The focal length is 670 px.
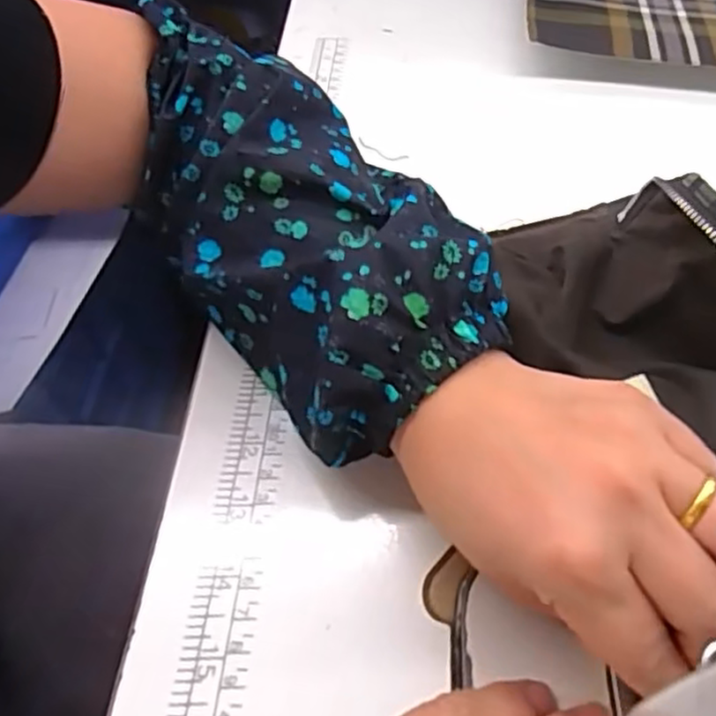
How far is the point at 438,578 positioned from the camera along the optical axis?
27.6cm

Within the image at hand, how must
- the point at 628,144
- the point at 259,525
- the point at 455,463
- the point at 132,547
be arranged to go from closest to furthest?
1. the point at 455,463
2. the point at 259,525
3. the point at 132,547
4. the point at 628,144

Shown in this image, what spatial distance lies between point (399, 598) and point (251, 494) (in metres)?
0.072

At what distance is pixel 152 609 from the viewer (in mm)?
282

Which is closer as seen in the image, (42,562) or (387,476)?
(387,476)

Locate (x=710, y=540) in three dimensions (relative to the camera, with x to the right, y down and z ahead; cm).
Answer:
(11.1, 5.5, 20.9)

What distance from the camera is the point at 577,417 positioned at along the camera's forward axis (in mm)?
226

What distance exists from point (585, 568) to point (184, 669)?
0.145m

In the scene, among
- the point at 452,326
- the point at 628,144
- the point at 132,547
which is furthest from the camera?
the point at 628,144

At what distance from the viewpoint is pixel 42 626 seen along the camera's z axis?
383mm

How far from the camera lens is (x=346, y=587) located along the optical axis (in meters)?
0.278

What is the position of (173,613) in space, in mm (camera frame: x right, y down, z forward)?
(-60, 85, 280)

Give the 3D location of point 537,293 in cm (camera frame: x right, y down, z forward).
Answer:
(8.9, -3.2, 31.6)

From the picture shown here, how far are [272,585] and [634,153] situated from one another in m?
0.362

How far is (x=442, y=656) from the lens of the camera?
262mm

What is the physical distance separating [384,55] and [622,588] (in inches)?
15.39

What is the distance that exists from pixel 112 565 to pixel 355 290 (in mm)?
215

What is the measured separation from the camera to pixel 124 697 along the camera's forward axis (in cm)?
26.8

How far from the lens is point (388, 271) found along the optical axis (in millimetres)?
251

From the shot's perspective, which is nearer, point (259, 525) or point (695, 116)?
point (259, 525)

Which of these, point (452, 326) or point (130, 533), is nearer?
point (452, 326)

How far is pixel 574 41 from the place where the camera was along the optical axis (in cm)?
41.8
